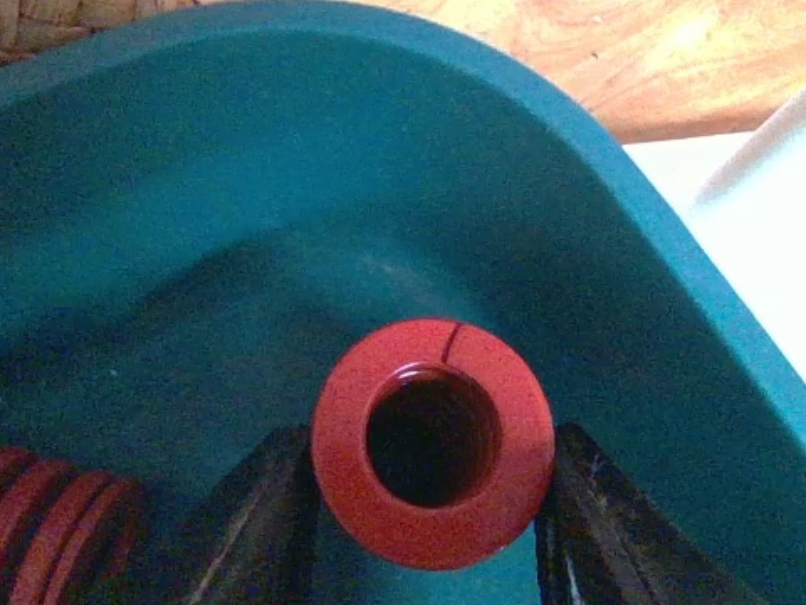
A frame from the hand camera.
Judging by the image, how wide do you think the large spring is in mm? 29 millimetres or so.
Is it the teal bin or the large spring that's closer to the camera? The large spring is closer to the camera.
